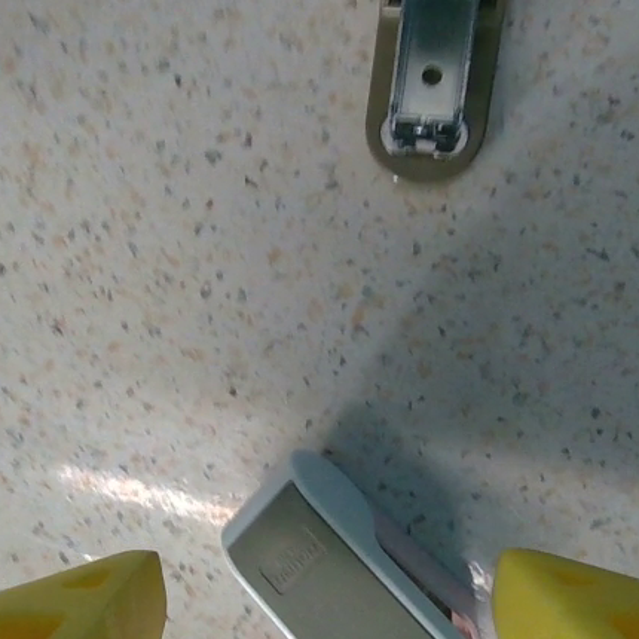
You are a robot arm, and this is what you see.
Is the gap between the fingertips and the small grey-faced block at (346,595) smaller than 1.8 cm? no
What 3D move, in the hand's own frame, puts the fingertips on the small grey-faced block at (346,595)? right by 0.4 cm / down by 2.5 cm / forward by 2.0 cm
